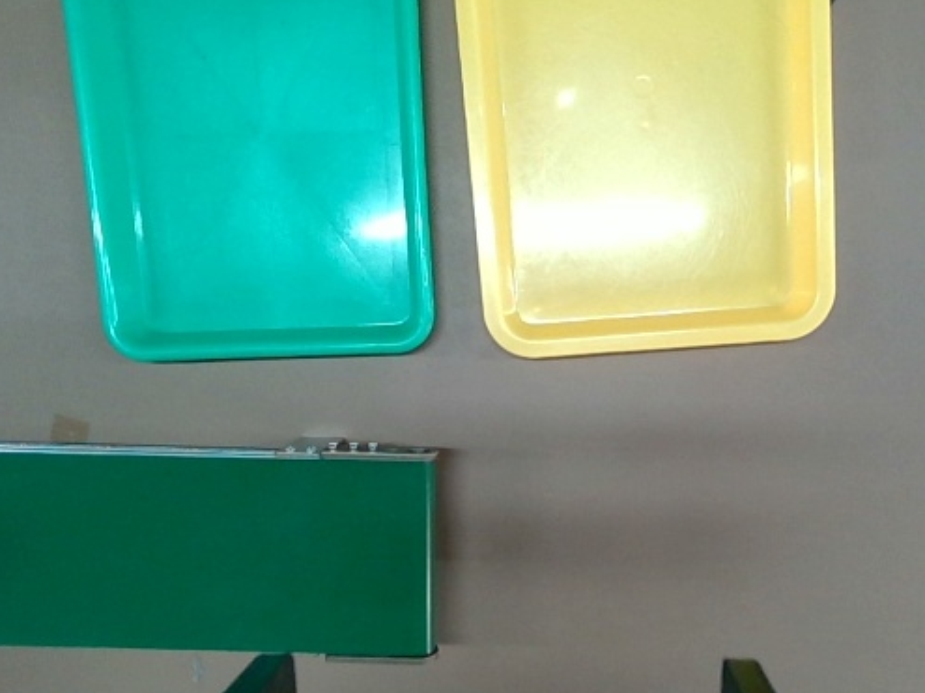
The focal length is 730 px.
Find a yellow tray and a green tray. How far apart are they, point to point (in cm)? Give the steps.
Yellow tray: pixel (647, 101), depth: about 54.4 cm
Green tray: pixel (249, 92), depth: about 54.4 cm
Difference across the image: about 30.2 cm
Depth difference = 54.4 - 54.4 = 0.0 cm
Straight-line distance = sqrt(difference across the image^2 + depth difference^2) = sqrt(30.2^2 + 0.0^2) = 30.2 cm
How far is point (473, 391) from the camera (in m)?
0.576
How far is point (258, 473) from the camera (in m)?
0.517
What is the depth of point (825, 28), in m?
0.513
